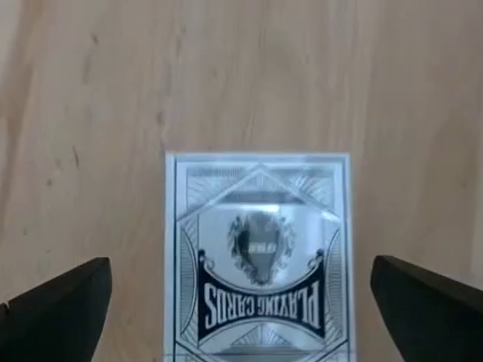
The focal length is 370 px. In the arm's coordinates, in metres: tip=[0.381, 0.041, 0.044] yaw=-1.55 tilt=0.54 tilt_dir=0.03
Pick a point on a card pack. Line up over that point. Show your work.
Card pack: at (259, 280)
Spot straight below the gripper: (236, 271)
Gap right in the picture ≈ 0.008 m
Gap up in the picture ≈ -0.002 m
Picture right, in the arm's axes = (cos(yaw), sin(yaw)) = (cos(-1.55), sin(-1.55)) = (0.021, -1.000)
Picture up, in the arm's axes = (-sin(yaw), cos(yaw)) = (1.000, 0.021)
Move = gap right × picture right + gap up × picture up = 0.008 × (0.021, -1.000) + (-0.002) × (1.000, 0.021) = (-0.002, -0.008) m
Target = tip + move = (0.381, 0.041) + (-0.002, -0.008) = (0.379, 0.033) m
Distance to move = √((-0.002)² + (-0.008)²) = 0.008 m
Lined up before the move (within 0.02 m)? 0.008 < 0.02, so yes
